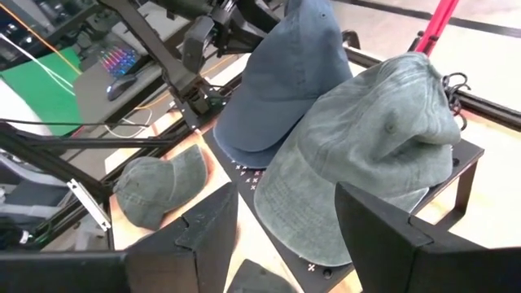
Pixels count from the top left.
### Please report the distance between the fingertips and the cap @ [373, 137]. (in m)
0.127m

